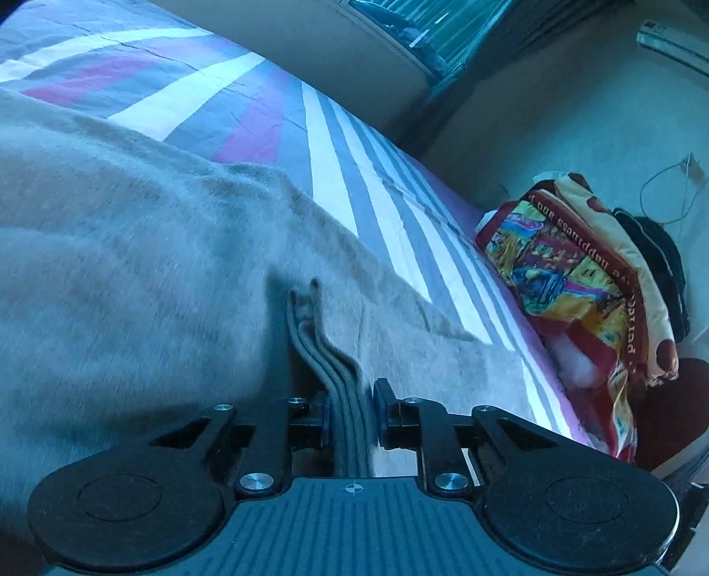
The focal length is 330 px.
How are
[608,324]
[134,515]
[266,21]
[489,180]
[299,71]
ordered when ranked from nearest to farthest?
[134,515], [608,324], [266,21], [299,71], [489,180]

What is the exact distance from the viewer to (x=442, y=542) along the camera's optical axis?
43mm

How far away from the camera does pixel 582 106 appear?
1309 mm

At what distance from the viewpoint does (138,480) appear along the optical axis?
0.163 feet

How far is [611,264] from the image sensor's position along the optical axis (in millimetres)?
690

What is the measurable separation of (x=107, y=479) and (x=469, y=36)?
244.8 centimetres

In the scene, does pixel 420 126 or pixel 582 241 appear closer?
pixel 582 241

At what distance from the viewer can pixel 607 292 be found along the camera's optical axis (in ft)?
2.219

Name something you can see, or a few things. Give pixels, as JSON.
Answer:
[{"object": "pants", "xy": [341, 391]}]

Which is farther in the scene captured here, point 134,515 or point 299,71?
point 299,71

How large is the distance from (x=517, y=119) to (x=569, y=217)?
125.7 centimetres

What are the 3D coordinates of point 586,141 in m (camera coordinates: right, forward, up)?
(1.227, 1.281, 0.817)

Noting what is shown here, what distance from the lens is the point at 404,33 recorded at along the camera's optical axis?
1523 millimetres

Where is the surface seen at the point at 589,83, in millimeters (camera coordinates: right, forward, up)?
(1399, 1271, 1266)

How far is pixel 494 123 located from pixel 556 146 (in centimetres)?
50.7

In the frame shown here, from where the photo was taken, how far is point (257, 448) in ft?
0.239

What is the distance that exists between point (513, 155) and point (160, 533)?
207.0cm

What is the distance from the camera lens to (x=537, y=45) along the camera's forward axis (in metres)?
1.382
